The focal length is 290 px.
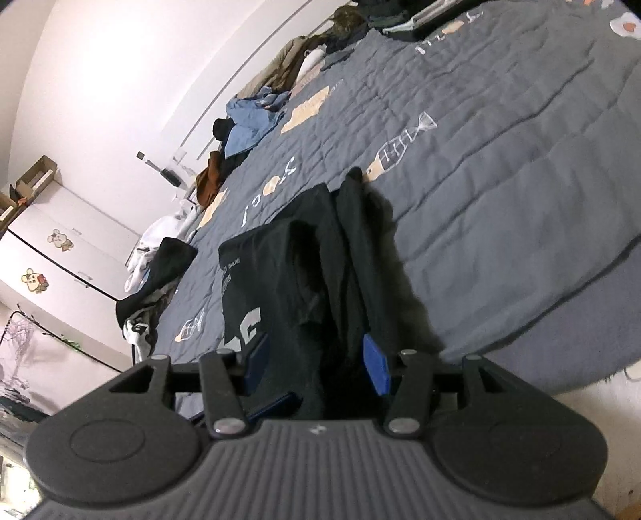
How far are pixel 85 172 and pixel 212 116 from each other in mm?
1386

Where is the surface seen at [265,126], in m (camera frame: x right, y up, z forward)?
(-0.208, 0.582, 1.109)

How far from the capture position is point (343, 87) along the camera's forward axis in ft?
2.324

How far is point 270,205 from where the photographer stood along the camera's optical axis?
0.622 meters

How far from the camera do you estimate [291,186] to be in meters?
0.588

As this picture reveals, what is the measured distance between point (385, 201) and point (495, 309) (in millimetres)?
188

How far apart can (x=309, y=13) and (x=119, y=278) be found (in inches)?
95.27

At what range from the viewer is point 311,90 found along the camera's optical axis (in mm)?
1000

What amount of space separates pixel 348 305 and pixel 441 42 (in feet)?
1.787

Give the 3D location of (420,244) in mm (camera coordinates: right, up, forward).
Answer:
(91, 22, 252)

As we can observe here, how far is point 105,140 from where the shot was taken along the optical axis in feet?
5.902

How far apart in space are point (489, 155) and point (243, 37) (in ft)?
5.957

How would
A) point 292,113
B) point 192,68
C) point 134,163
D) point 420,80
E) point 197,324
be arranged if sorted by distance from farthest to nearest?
1. point 134,163
2. point 192,68
3. point 292,113
4. point 197,324
5. point 420,80

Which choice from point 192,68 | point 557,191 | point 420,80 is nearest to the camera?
point 557,191

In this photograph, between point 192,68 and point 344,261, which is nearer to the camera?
point 344,261

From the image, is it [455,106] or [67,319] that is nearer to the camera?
[455,106]

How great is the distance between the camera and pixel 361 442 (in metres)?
0.053

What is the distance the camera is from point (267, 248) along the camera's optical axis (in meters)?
0.342

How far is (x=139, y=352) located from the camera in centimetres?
79.7

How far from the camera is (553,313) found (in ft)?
0.480

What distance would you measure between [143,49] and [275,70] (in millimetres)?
1038

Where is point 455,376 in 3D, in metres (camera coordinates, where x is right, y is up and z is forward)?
(0.043, -0.033, 0.082)
